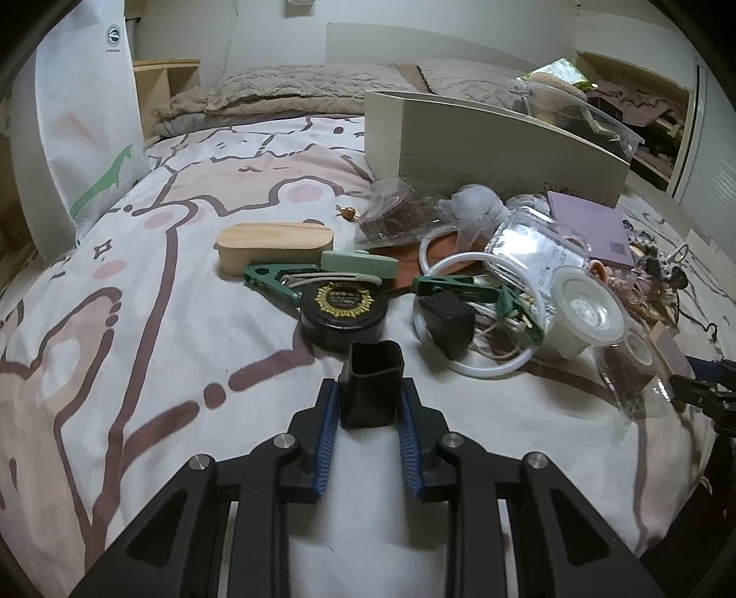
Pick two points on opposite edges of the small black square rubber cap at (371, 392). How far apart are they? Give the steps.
True size ≈ 3.8 cm
Edge pixels: (369, 343), (373, 428)
Apparent size = √((373 − 369)² + (428 − 343)²) = 85 px
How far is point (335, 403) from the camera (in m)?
0.111
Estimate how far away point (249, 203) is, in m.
0.280
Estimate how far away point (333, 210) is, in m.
0.269
